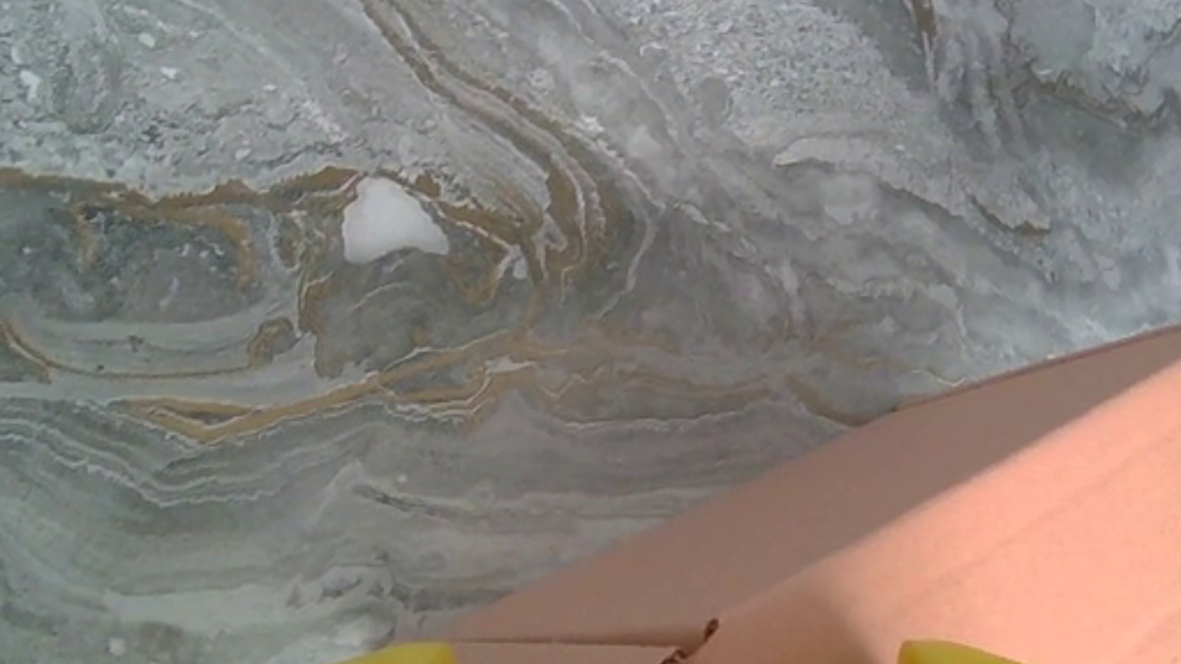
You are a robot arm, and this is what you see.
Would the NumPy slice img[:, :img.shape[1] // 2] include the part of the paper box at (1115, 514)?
no
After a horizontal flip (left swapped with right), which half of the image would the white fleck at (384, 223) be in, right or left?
right
